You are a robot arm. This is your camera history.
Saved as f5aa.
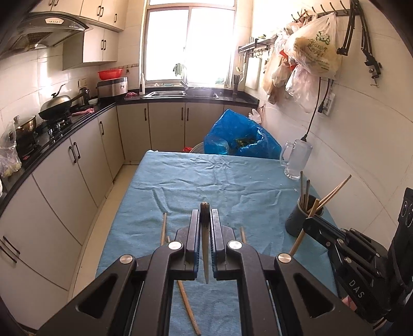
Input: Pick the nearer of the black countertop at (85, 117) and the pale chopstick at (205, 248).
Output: pale chopstick
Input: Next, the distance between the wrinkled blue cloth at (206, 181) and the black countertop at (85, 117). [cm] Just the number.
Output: 112.1
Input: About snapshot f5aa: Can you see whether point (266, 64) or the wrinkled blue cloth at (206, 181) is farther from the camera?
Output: point (266, 64)
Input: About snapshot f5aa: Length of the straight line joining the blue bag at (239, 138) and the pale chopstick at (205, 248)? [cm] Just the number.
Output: 89.5
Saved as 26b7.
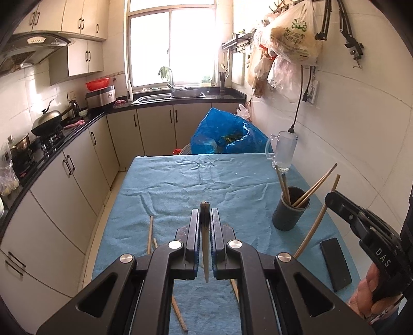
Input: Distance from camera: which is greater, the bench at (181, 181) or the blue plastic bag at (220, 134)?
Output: blue plastic bag
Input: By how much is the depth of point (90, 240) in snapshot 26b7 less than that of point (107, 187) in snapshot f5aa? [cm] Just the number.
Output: 38.6
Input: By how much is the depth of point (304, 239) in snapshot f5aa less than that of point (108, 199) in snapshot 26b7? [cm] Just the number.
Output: 104.0
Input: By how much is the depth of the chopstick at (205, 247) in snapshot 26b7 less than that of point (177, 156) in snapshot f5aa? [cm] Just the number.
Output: 52.1
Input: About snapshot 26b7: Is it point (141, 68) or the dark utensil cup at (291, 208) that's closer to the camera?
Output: dark utensil cup at (291, 208)
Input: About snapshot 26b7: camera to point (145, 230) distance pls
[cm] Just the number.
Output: 37.9
